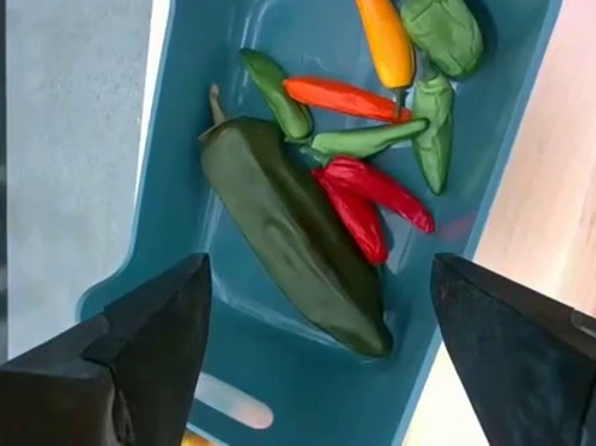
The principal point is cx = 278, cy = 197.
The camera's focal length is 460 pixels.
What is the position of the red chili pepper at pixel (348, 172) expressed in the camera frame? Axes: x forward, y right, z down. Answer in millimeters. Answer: (204, 31, -11)
